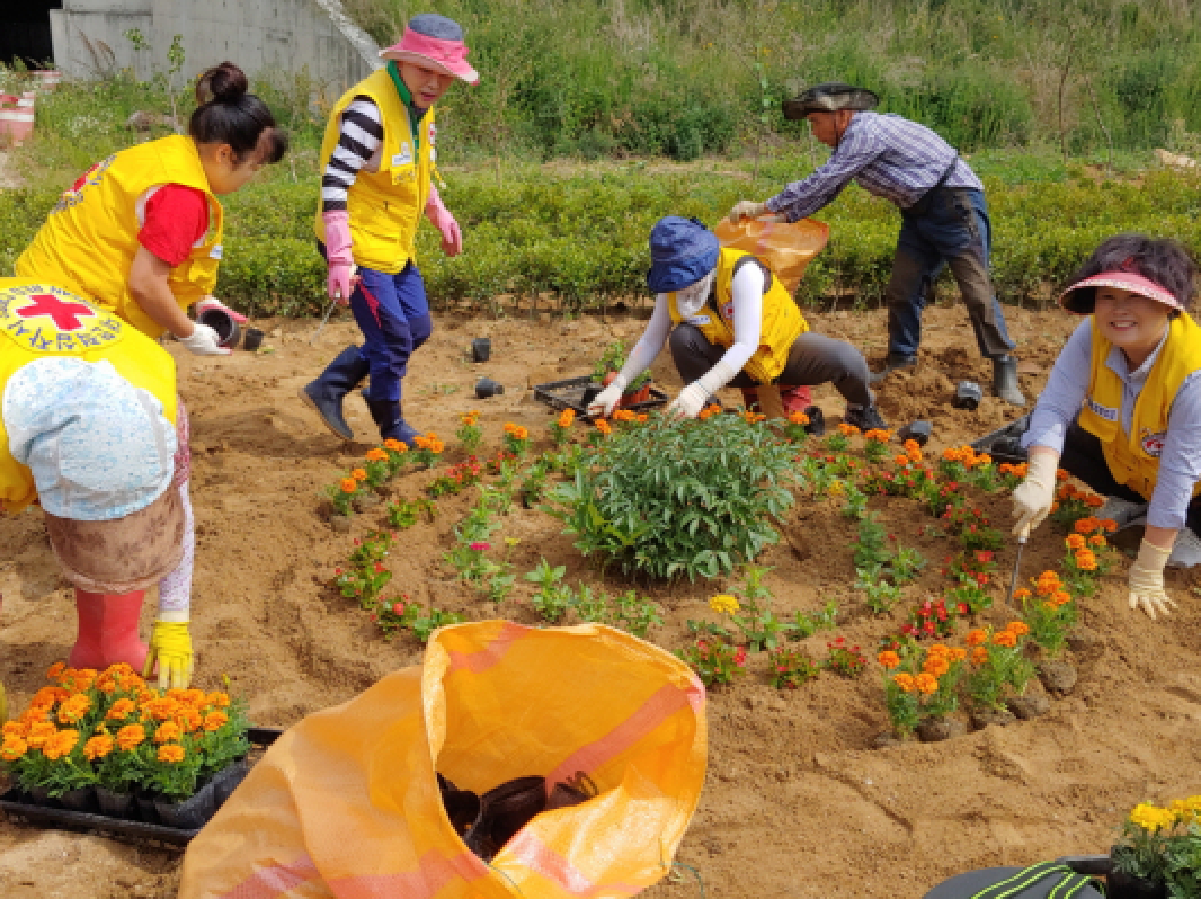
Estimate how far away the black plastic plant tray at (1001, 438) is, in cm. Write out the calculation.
Edge pixels: (972, 447), (1029, 417)
Actual size ≈ 27.3 cm
Size in the image = √((1029 − 972)² + (447 − 417)²) = 64 px
Focal length ≈ 1190 px
Depth = focal length × actual size / size in the image = 1190 × 27.3 / 64 = 507.6 cm
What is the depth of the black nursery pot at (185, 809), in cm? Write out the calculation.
Edge pixels: (159, 822), (216, 805)
Actual size ≈ 14.1 cm
Size in the image = √((216 − 159)² + (822 − 805)²) = 59 px
Depth = focal length × actual size / size in the image = 1190 × 14.1 / 59 = 284.4 cm
